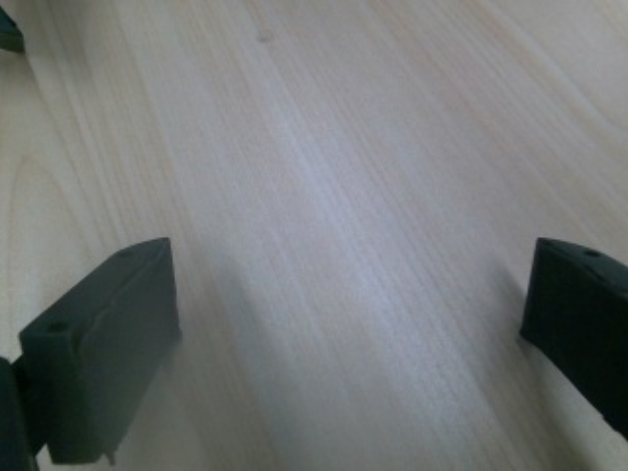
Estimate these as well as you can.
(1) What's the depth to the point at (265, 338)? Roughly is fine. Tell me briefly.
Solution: About 10 cm.
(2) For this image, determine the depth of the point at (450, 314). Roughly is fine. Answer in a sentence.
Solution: I'd say 10 cm.
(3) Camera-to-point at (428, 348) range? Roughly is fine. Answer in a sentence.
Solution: The camera is 10 cm from the point at (428, 348).
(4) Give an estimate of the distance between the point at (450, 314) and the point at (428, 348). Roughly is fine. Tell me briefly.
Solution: Straight line: 1 cm.
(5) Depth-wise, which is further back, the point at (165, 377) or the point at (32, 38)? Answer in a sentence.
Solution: The point at (32, 38) is more distant.
